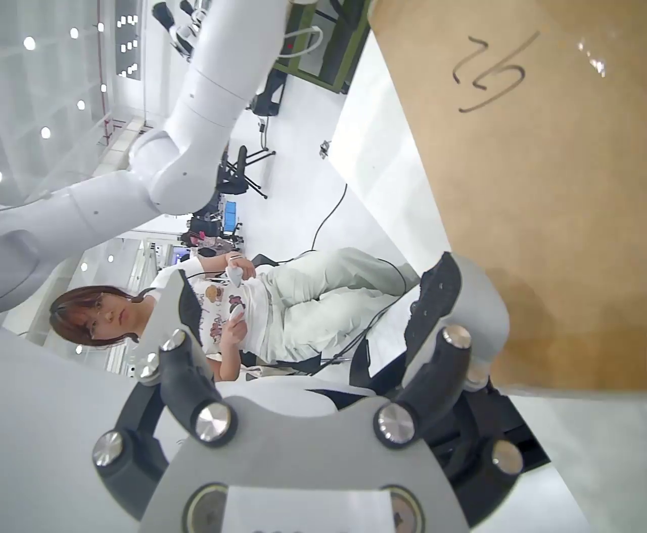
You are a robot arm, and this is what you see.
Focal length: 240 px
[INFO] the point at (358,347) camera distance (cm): 85.9
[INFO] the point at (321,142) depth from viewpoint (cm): 204.0
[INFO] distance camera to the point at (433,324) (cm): 8.0
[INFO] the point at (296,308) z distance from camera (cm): 87.5
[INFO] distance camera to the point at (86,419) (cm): 20.9
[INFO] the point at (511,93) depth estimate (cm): 10.6
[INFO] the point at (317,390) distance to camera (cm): 41.8
